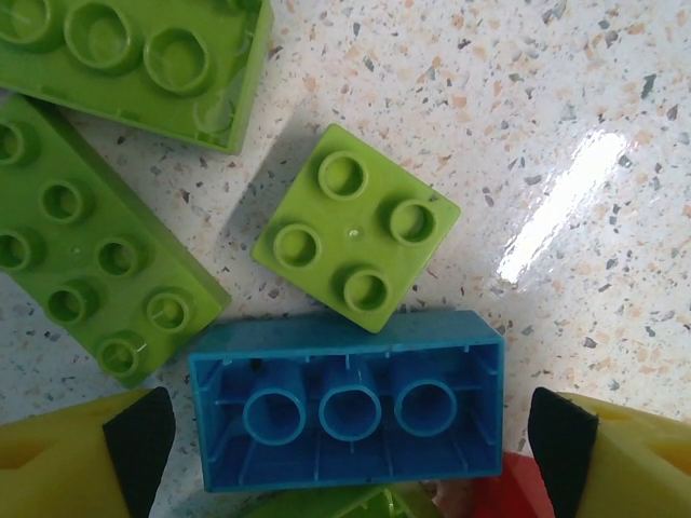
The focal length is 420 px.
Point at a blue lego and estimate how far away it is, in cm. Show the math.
Pixel: (343, 404)
Edge pixels: (196, 407), (502, 390)
Apparent span = √((502 - 196)² + (407 - 390)²) = 306 px
True span ≈ 6.3 cm
Distance = focal length · true span / apparent span = 420 · 6.3 / 306 = 8.6 cm
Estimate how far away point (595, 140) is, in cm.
10.0
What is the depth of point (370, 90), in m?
0.10
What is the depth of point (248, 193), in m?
0.10
